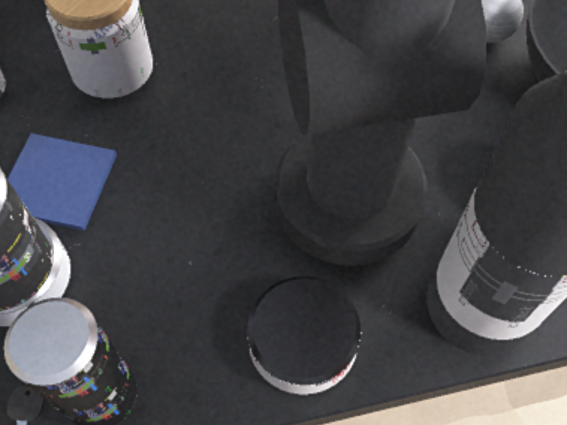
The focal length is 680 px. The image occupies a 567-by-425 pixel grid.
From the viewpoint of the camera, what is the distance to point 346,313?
0.512 metres

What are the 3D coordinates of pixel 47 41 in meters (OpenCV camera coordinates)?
(-0.234, -0.170, 0.687)

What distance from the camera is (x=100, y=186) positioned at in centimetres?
60.0

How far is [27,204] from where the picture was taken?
58.8 cm

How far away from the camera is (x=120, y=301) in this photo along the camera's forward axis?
55.3 centimetres

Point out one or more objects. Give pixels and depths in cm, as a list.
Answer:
- bottle (566, 184): 32.8 cm

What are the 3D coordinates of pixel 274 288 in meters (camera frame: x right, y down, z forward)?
(-0.007, 0.058, 0.521)

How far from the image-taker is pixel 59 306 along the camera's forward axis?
0.409 m

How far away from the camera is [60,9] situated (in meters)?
0.566

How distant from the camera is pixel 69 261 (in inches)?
22.27

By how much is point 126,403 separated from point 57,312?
116 millimetres

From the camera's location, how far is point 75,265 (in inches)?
22.38
